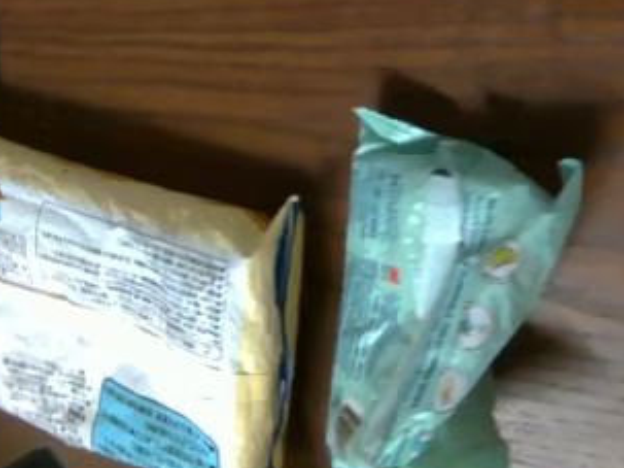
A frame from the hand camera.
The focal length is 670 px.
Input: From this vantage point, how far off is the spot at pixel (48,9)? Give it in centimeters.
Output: I'd estimate 28 cm.
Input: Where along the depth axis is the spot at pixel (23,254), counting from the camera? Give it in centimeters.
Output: Estimated at 25 cm.
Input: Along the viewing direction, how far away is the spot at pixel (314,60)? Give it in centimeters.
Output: That's 22 cm.
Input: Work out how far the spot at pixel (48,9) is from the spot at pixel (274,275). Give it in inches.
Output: 6 in
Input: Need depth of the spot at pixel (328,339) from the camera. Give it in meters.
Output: About 0.24 m from the camera.
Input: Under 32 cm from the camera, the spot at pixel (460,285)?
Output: yes
